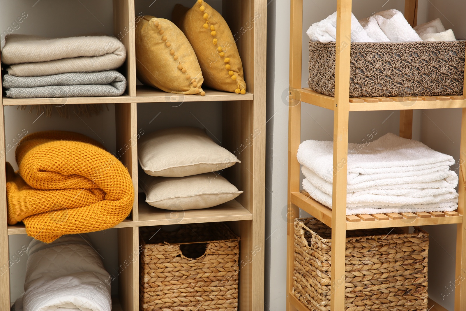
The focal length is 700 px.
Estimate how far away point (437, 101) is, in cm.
175.2
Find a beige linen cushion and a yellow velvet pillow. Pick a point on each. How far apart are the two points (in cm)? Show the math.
Beige linen cushion: pixel (182, 153), depth: about 195.9 cm
Yellow velvet pillow: pixel (166, 57), depth: about 188.5 cm
Gap in the image plane: about 25.9 cm
Depth gap = 195.9 - 188.5 = 7.4 cm
Straight-line distance = sqrt(gap in the image plane^2 + depth gap^2) = sqrt(25.9^2 + 7.4^2) = 26.9 cm
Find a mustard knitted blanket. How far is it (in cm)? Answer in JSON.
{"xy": [66, 186], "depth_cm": 181.9}
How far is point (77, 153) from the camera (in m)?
1.806
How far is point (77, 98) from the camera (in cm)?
182.8
